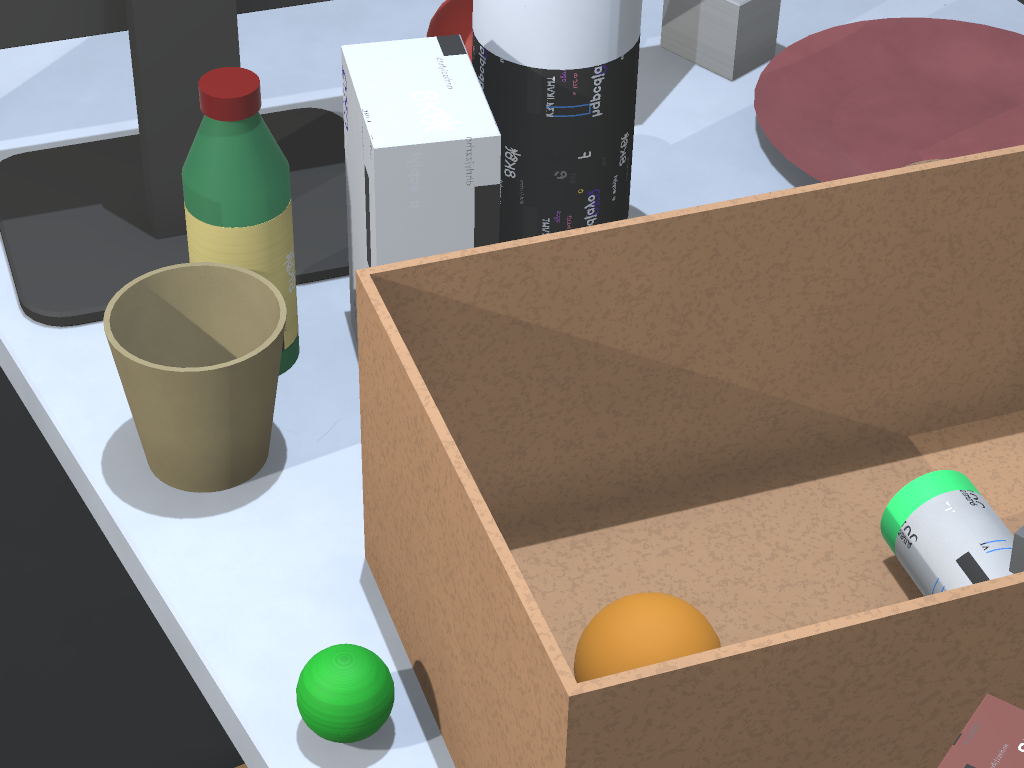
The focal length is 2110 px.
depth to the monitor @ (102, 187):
123.7cm
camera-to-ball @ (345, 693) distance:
89.4cm
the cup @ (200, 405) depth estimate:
99.9cm
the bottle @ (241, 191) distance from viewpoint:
104.0cm
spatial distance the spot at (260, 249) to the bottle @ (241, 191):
3.6cm
